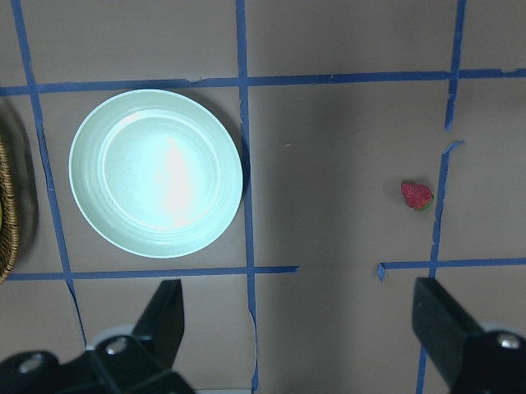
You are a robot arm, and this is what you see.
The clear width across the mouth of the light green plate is 188 mm.
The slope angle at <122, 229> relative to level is 27 deg.
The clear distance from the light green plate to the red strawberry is 192 mm.
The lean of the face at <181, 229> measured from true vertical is 73 deg.
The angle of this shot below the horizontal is 73 deg.
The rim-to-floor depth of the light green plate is 18 mm.
